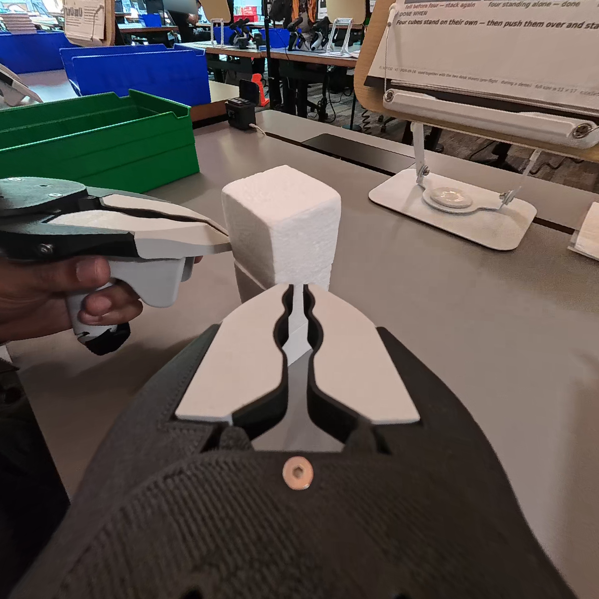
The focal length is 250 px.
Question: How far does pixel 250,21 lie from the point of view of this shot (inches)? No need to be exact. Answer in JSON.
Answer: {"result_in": 173}

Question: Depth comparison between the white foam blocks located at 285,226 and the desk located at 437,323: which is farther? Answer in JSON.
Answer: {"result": "desk"}

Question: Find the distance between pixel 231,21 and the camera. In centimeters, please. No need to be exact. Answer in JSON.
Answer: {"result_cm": 205}

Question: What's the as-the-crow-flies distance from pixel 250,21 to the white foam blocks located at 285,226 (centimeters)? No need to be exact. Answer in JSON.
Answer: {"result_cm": 649}

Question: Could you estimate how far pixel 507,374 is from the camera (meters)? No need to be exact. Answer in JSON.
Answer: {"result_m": 0.22}

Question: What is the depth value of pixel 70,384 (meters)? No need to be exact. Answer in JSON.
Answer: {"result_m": 0.21}

